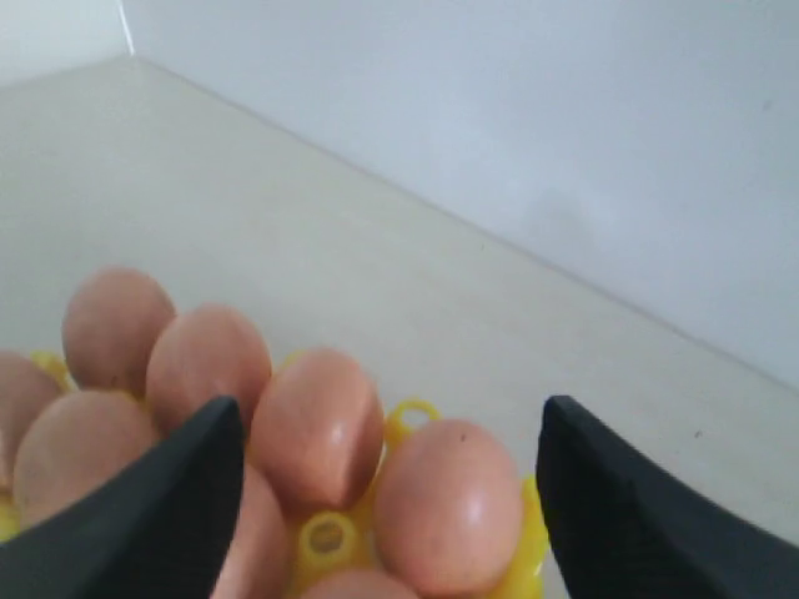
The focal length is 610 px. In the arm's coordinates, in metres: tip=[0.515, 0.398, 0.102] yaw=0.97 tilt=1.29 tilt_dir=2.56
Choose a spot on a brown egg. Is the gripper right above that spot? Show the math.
Brown egg: pixel (447, 498)
Going straight down, the gripper lands at: (404, 593)
Gap right in the picture ≈ 0.012 m
Gap up in the picture ≈ 0.018 m
Picture right, in the arm's axes = (cos(yaw), sin(yaw)) = (cos(0.97), sin(0.97)) = (0.565, 0.825)
Picture up, in the arm's axes = (-sin(yaw), cos(yaw)) = (-0.825, 0.565)
Move = gap right × picture right + gap up × picture up = 0.012 × (0.565, 0.825) + 0.018 × (-0.825, 0.565) = (-0.008, 0.020) m
Target = tip + move = (0.515, 0.398) + (-0.008, 0.020) = (0.507, 0.418) m
Length of the move = √((-0.008)² + 0.020²) = 0.022 m
Lined up (within 0.02 m)? 0.022 ≥ 0.02, so no
